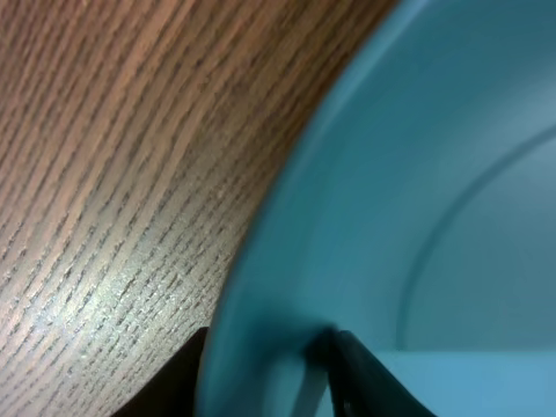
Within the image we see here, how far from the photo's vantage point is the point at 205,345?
81mm

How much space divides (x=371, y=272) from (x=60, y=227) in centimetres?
8.1

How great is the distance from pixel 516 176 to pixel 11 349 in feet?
0.475

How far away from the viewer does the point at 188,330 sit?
10.5 cm

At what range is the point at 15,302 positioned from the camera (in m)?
0.107

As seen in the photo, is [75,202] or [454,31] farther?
[75,202]

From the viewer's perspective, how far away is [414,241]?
8.9 centimetres

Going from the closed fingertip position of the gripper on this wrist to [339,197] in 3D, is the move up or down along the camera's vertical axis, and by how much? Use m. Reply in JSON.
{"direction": "up", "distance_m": 0.037}

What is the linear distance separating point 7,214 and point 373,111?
9.6cm

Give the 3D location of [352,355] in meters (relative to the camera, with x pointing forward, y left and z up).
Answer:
(0.075, -0.015, -0.030)

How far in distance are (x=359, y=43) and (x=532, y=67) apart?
1.43 inches

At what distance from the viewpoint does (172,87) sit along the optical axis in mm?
87

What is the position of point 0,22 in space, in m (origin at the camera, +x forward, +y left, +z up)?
(0.086, 0.063, 0.043)

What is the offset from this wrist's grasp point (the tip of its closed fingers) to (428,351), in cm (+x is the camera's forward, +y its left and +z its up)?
(0.3, -3.9, -0.3)

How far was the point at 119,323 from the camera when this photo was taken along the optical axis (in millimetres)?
106

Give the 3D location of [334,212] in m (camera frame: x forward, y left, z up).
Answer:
(0.084, -0.013, -0.001)

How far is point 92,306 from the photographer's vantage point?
0.105 m

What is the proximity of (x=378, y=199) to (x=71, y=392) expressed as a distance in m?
0.108

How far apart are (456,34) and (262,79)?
0.042 m

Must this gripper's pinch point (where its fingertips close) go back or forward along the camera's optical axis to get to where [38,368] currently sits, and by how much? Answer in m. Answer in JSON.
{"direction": "forward", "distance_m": 0.018}

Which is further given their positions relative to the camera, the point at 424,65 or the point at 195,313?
the point at 195,313

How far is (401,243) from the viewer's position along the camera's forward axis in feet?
0.292

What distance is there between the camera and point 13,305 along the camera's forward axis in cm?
10.7

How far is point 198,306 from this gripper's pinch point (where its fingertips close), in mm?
25
